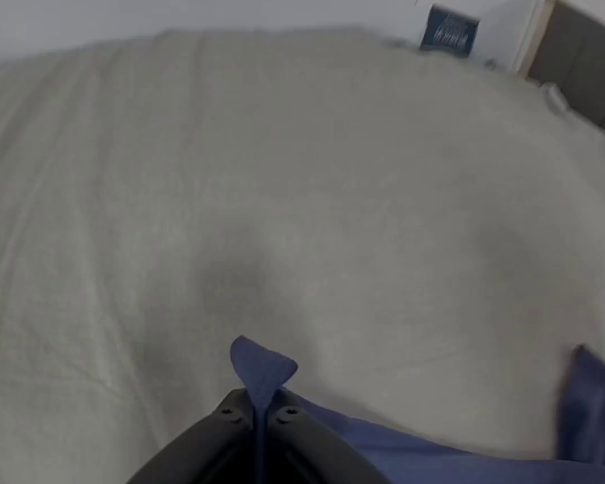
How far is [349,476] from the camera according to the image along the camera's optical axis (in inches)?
2.39

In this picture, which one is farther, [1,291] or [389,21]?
[389,21]

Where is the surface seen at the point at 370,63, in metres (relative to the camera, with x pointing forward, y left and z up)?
(0.500, -0.125, 0.309)

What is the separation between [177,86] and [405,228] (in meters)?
0.315

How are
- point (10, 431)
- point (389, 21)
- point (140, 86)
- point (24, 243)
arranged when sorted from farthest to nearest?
point (389, 21) > point (140, 86) > point (24, 243) > point (10, 431)

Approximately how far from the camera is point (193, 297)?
0.180 metres

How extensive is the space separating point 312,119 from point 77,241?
257 millimetres

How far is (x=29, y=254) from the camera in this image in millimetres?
171

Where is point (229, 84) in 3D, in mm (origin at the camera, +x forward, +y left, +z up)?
(366, 87, 199)

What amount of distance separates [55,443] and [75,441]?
0.040ft

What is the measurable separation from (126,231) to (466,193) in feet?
0.988

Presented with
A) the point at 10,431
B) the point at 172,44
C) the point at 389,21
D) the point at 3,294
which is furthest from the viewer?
the point at 389,21

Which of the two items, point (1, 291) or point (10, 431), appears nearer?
point (10, 431)

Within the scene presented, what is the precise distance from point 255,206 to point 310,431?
0.179 metres

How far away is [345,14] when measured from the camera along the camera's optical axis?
68.2 centimetres

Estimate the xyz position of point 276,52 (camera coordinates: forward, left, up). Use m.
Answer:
(0.475, 0.036, 0.314)

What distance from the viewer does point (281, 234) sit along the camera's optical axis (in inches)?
8.72

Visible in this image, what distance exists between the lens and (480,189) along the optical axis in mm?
302

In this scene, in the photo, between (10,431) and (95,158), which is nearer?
(10,431)

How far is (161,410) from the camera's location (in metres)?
0.138

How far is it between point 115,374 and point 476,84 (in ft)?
2.398

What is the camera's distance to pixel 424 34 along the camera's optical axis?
74.9 cm

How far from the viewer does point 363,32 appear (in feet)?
2.244
